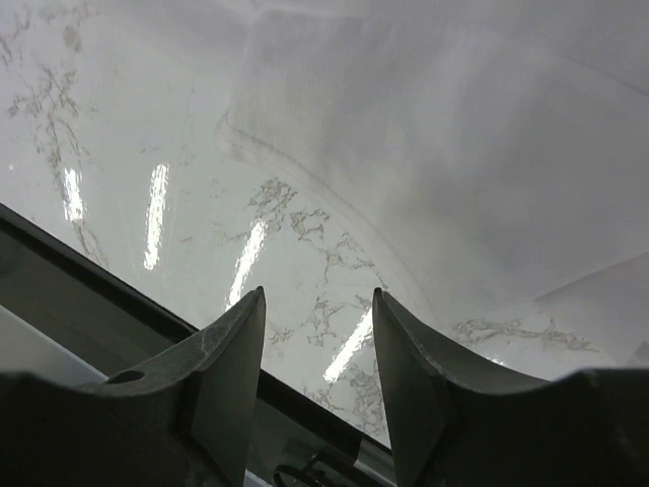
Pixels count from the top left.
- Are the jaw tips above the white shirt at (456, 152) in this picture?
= no
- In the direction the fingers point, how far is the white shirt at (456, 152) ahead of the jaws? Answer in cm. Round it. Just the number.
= 6
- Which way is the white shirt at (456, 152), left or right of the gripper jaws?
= right
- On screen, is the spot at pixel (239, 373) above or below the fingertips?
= below
